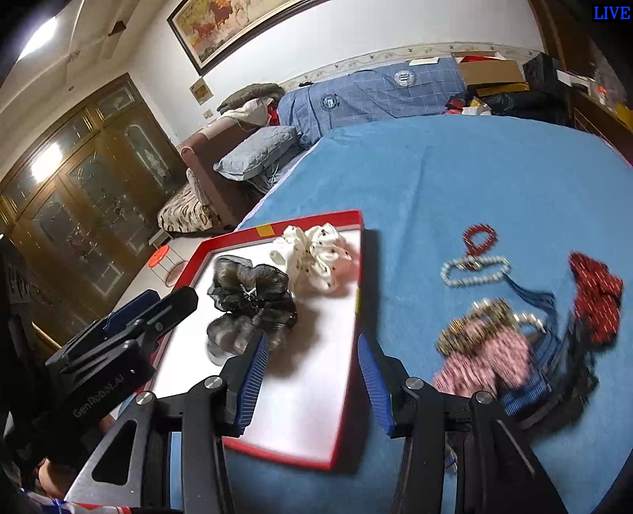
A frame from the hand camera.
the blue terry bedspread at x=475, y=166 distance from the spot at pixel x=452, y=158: 2.0 inches
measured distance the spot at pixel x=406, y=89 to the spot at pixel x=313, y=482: 67.5 inches
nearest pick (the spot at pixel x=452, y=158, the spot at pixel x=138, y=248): the spot at pixel x=452, y=158
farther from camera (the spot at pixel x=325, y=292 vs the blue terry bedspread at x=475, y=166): the blue terry bedspread at x=475, y=166
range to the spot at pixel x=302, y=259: 9.6 inches
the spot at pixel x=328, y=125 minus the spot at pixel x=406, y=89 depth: 16.6 inches
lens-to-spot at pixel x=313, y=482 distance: 5.4 inches
